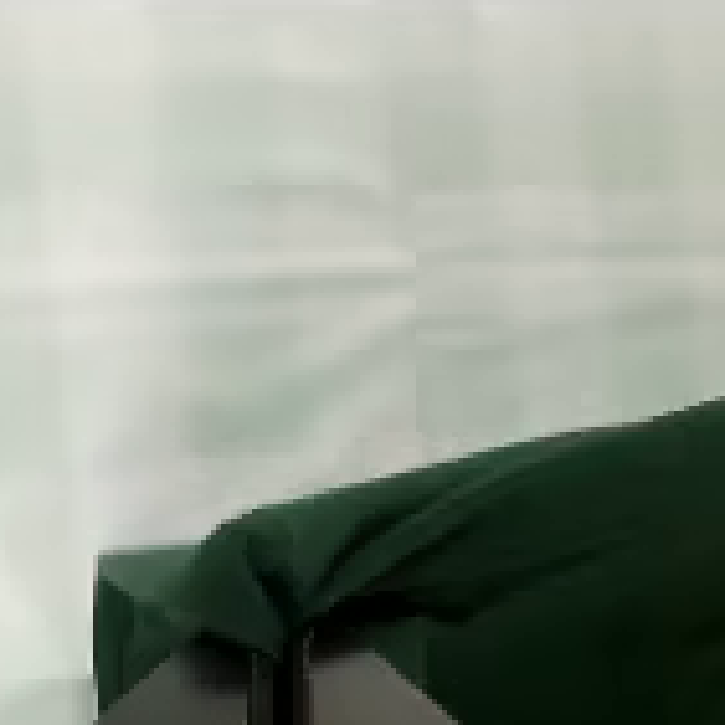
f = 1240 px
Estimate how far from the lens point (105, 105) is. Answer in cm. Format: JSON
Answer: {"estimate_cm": 37.5}
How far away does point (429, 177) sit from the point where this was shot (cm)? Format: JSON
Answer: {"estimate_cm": 41.8}
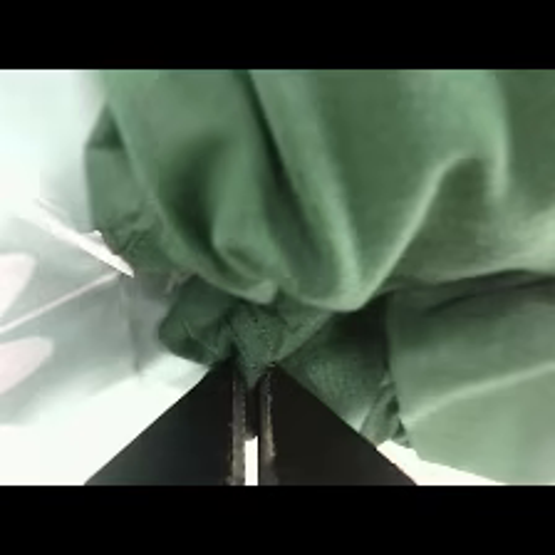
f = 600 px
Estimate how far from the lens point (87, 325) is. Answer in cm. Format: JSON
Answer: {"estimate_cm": 13.5}
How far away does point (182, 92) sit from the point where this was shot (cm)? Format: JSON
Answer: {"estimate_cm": 10.2}
